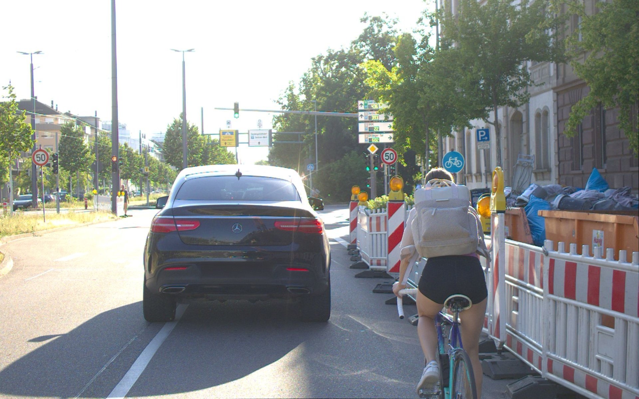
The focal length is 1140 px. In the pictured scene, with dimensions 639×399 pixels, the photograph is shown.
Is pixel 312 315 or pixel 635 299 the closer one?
pixel 635 299

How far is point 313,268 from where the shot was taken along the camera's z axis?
11317 mm

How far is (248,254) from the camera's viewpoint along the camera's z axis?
1125cm

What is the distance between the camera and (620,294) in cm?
693

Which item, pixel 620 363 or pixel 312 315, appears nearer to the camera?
pixel 620 363

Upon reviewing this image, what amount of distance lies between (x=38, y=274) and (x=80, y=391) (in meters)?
11.1

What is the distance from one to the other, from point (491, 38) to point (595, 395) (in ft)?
69.9

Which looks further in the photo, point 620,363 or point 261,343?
point 261,343

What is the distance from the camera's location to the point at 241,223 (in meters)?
11.2

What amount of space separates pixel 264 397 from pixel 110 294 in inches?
309

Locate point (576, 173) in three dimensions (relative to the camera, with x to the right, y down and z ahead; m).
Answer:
(8.14, -0.68, 35.86)

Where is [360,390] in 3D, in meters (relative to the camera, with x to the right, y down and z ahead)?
(0.32, 1.44, 8.48)

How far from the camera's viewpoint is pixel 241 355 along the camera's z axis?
33.7 ft

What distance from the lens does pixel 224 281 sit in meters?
11.3

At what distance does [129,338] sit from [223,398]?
3298 millimetres

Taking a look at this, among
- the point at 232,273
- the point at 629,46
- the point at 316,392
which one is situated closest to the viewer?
the point at 316,392

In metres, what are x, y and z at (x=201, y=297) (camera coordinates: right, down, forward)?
(-1.16, 1.01, 11.37)

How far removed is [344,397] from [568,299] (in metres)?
1.74

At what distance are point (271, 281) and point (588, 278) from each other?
4.37 meters

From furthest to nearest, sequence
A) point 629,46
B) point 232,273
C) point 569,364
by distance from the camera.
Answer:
point 629,46
point 232,273
point 569,364

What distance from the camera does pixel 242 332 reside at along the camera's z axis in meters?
11.7

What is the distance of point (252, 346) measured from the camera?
1071cm

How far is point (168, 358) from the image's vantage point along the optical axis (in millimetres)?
9886
